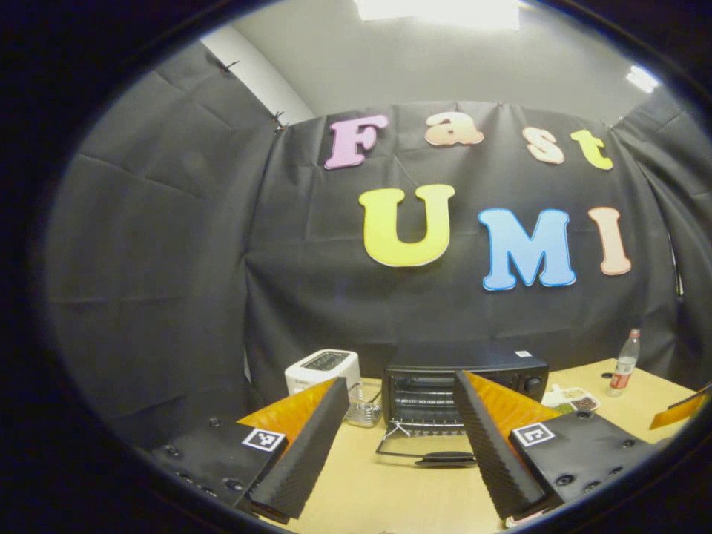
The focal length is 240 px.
The distance from the camera to pixel x=420, y=202 minus the distance to pixel x=545, y=373 comes out to 0.503 m.
By my estimate, pixel x=239, y=310 is 0.854 m from the camera.
The camera depth at pixel x=528, y=128 is 0.715 m.
The camera sees pixel x=256, y=277 at a depth of 0.944 m.
The photo places pixel x=233, y=262 at a depth of 0.867 m.
